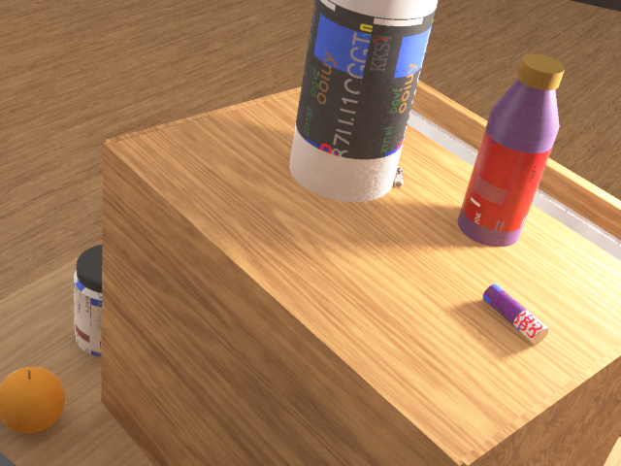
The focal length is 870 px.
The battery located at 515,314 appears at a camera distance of 59.2cm.
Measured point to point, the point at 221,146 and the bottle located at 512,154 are 24.5cm apart.
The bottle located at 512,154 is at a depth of 62.5cm.
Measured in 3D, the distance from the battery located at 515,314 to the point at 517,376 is 4.9cm.
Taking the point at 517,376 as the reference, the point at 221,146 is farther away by 17.1cm.
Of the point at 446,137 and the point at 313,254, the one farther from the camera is the point at 446,137.
